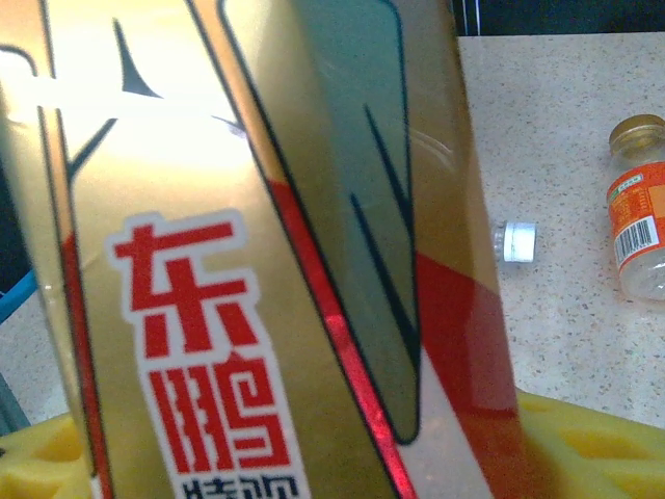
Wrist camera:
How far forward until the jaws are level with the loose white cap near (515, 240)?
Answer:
Around 20.4 cm forward.
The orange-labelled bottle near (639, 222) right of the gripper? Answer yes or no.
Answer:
Yes.
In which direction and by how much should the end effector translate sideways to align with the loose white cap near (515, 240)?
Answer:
Something like 13.1 cm right.
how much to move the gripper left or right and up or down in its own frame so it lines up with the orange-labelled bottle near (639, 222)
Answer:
It's 19.8 cm right and 2.6 cm down in the gripper's frame.
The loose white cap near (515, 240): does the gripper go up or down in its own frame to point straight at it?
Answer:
For pointing at the loose white cap near (515, 240), the required vertical shift in the gripper's own frame is down.
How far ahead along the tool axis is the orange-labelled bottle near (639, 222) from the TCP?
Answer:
17.8 cm from the fingertips.
